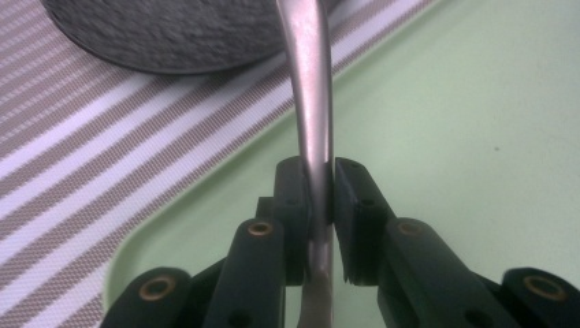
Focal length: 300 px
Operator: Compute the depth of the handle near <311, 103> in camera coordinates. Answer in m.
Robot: 0.095 metres.
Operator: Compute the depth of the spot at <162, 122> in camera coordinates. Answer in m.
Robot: 0.179 metres.
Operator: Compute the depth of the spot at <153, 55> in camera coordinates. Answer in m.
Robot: 0.171 metres.
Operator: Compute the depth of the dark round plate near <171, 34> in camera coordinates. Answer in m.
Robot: 0.183 metres.
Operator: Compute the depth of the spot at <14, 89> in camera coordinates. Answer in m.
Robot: 0.187 metres.
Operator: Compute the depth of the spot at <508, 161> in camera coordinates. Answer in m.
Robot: 0.170 metres.
